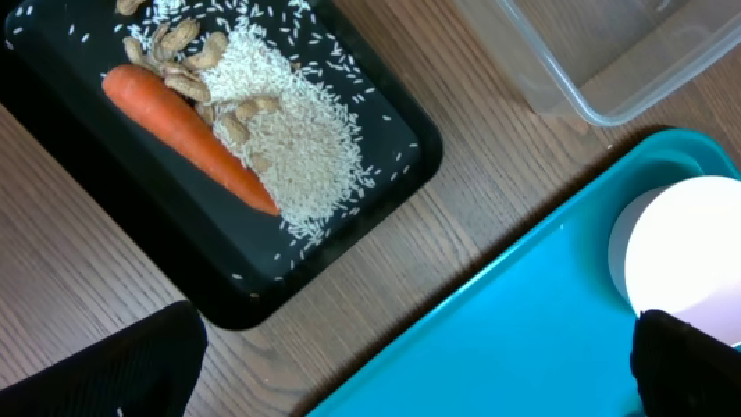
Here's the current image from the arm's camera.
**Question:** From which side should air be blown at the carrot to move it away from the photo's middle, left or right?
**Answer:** Right

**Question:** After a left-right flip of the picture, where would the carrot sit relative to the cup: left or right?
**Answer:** Right

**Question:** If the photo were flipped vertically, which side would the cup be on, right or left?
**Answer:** Right

